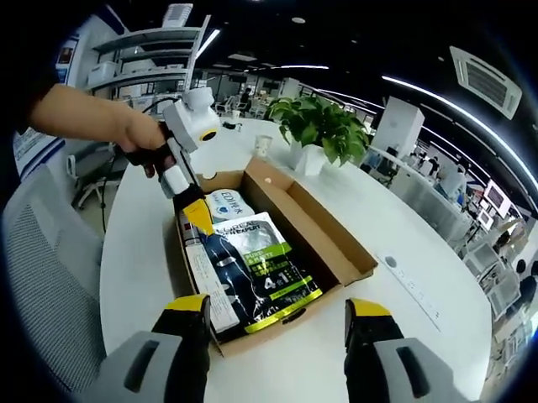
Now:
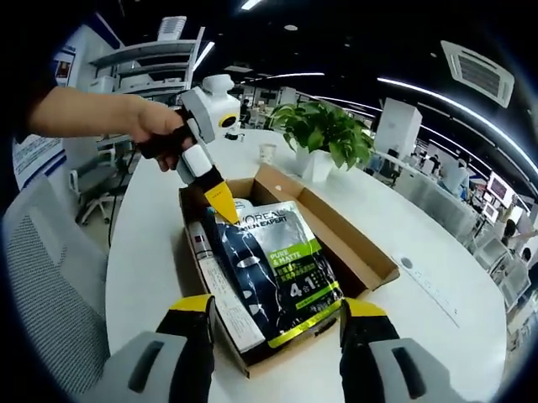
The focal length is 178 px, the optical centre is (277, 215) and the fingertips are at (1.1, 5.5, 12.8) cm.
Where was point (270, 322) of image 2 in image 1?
[246, 311]
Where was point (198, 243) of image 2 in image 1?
[187, 231]
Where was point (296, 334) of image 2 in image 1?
[272, 322]
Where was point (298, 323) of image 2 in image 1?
[273, 312]
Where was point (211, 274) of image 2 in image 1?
[196, 260]
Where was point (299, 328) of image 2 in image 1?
[275, 317]
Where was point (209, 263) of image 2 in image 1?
[195, 249]
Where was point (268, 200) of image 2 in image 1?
[256, 193]
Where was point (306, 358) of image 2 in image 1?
[280, 343]
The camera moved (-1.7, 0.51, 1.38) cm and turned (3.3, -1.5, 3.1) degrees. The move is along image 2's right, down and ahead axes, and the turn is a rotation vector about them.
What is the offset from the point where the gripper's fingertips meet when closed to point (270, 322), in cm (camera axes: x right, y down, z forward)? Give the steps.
Same point in image 1: (246, 311)
Lens distortion: too large to triangulate
Estimated depth ≈ 14.9 cm
Right of the camera ≈ -0.7 cm
Down from the camera ≈ 10.3 cm
From the fingertips = (right, down, depth) - fingertips = (-0.7, 10.3, 14.9) - (1.1, 5.5, 12.8) = (-1.8, 4.8, 2.1) cm
If I closed now, would that point be between the fingertips? no
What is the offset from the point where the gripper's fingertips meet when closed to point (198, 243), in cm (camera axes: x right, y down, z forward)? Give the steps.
Same point in image 1: (187, 231)
Lens distortion: small
Corrected for the turn = (187, 231) rotated by (-3.3, 1.5, -3.1) degrees = (193, 246)
Disparity in x = 193 - 198 = -5 px, too small to triangulate
Estimated depth ≈ 25.6 cm
Right of the camera ≈ -12.2 cm
Down from the camera ≈ 4.4 cm
From the fingertips = (right, down, depth) - fingertips = (-12.2, 4.4, 25.6) - (1.1, 5.5, 12.8) = (-13.3, -1.1, 12.8) cm
If I closed now, would that point be between the fingertips? no
